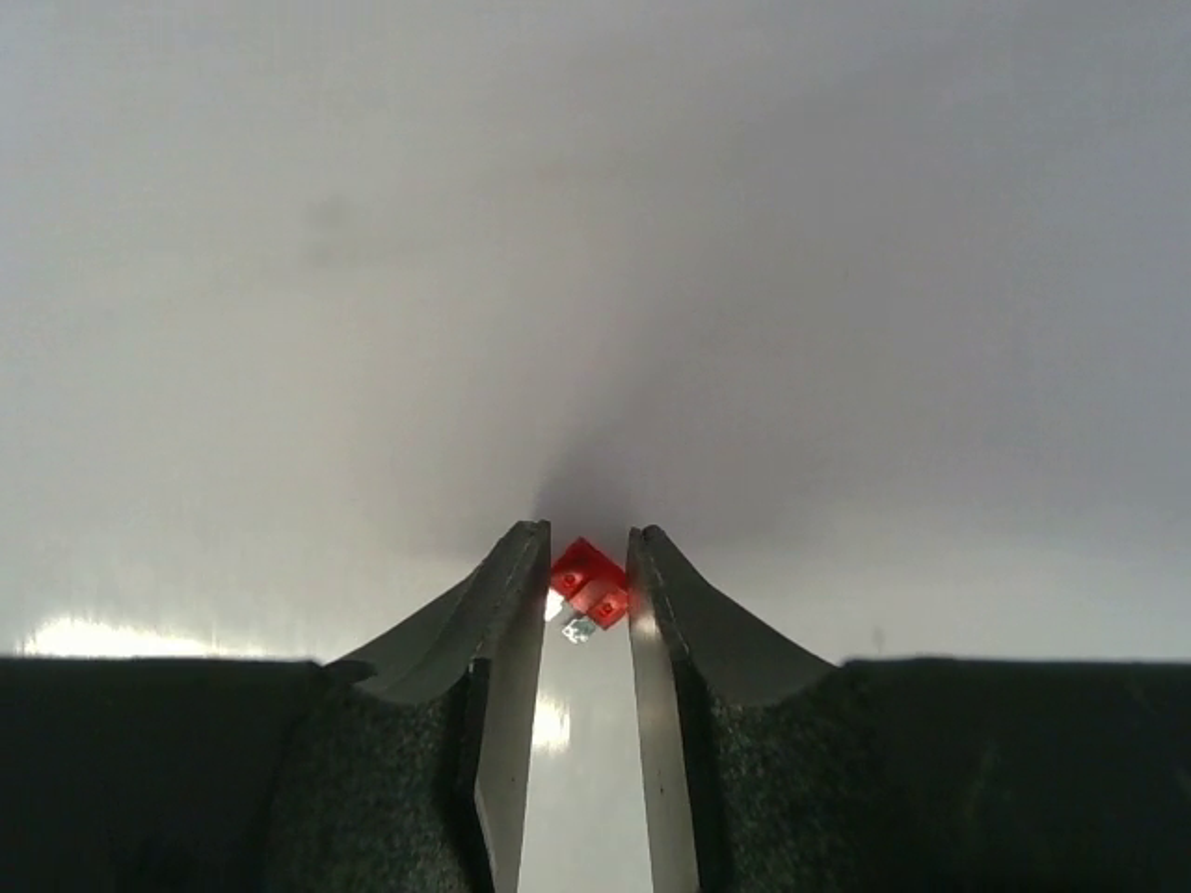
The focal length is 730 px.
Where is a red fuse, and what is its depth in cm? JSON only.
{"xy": [585, 575], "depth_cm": 15.1}
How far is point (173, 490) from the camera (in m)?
0.142
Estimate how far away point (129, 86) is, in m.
0.123
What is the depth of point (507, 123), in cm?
12.9
